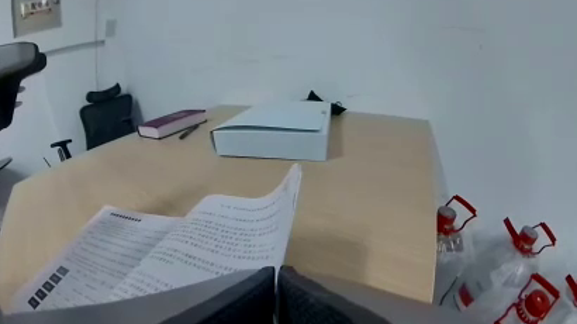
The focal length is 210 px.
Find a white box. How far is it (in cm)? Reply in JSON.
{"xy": [279, 130], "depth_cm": 40.2}
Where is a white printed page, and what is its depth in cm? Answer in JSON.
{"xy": [114, 243], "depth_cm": 21.5}
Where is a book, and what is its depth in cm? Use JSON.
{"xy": [166, 126], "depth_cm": 64.7}
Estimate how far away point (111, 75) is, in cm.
166.9
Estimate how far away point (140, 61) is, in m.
1.409
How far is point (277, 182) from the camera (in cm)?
34.7
